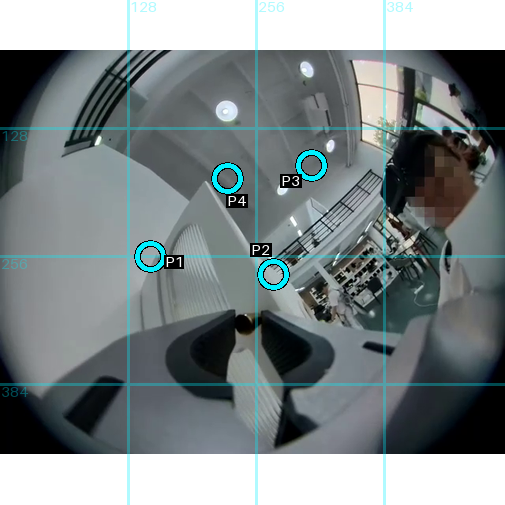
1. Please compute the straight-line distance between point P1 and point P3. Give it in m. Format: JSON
{"value_m": 6.71}
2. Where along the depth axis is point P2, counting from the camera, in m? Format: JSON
{"value_m": 2.24}
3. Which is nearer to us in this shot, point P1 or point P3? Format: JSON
{"value": "point P1"}
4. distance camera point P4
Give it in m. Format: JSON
{"value_m": 3.99}
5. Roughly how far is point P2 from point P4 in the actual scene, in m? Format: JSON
{"value_m": 3.88}
